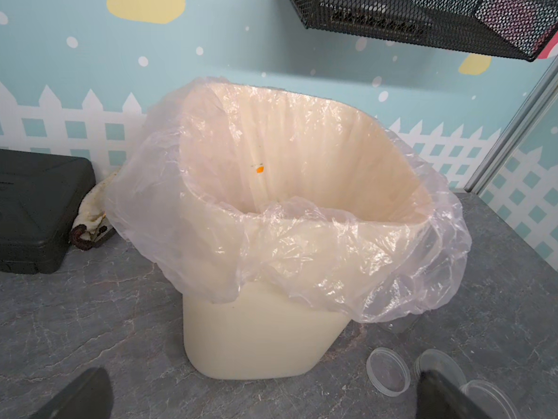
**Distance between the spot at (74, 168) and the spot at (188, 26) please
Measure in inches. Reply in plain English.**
A straight line from the spot at (74, 168) to the spot at (188, 26) would be 10.8 inches long.

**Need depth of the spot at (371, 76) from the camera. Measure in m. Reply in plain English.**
The spot at (371, 76) is at a depth of 0.627 metres.

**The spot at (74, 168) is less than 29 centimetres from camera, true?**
No

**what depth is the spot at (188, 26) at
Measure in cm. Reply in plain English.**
The spot at (188, 26) is at a depth of 47.4 centimetres.

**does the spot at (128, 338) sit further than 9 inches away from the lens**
Yes

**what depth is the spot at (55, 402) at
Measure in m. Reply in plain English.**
The spot at (55, 402) lies at roughly 0.074 metres from the camera.

